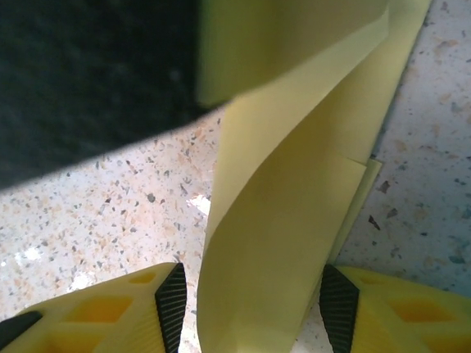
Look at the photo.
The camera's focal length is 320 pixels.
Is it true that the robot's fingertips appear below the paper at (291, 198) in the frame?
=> Yes.
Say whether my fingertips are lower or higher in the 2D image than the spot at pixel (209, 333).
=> Higher.
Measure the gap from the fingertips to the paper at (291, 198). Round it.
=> Approx. 1 in.
